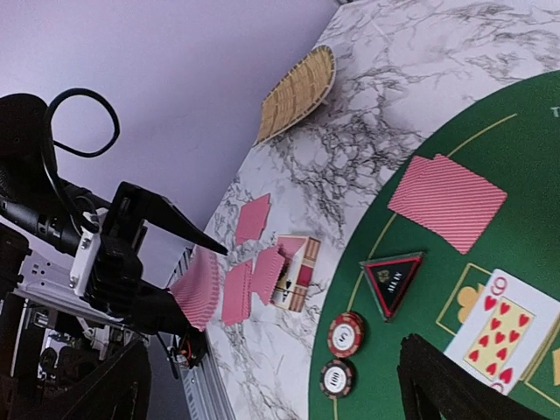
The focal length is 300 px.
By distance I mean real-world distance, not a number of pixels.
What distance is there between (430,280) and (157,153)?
1.878ft

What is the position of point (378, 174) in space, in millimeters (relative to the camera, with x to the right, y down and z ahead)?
(120, -38, 326)

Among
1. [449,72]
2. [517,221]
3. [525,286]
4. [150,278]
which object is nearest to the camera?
[525,286]

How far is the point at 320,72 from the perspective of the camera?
49.8 cm

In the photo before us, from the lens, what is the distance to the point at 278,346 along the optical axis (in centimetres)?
34.6

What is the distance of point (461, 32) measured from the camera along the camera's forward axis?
279 mm

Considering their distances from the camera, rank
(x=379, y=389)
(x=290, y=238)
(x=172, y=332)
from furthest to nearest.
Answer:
(x=172, y=332) > (x=290, y=238) > (x=379, y=389)

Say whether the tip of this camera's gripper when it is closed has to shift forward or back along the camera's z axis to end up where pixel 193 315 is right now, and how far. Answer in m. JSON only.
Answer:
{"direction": "forward", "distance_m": 0.137}

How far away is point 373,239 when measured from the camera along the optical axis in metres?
0.30

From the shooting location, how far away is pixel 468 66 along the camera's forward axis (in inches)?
10.26

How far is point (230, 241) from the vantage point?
1.836 ft

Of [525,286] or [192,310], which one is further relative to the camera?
[192,310]

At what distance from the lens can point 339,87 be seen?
453 mm

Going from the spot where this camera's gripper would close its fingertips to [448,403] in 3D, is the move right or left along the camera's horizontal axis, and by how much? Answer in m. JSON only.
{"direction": "right", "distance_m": 0.046}

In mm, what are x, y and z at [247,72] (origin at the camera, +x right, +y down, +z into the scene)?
(-54, -289, 599)

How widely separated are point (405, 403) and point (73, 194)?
0.25m

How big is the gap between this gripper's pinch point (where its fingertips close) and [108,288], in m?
0.10

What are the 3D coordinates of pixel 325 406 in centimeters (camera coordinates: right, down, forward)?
(5.2, 19.8, 25.4)

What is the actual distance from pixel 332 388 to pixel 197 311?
0.492ft

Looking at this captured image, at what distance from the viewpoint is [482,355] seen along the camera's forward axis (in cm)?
16.5

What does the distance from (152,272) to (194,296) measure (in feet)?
1.92

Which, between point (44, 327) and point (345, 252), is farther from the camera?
point (44, 327)

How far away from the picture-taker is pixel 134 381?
7.9cm

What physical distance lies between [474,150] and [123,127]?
60.3 centimetres

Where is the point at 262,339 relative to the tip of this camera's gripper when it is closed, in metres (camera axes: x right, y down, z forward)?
(-0.014, 0.123, 0.283)

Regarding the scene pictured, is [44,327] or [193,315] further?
[44,327]

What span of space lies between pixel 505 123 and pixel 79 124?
688 millimetres
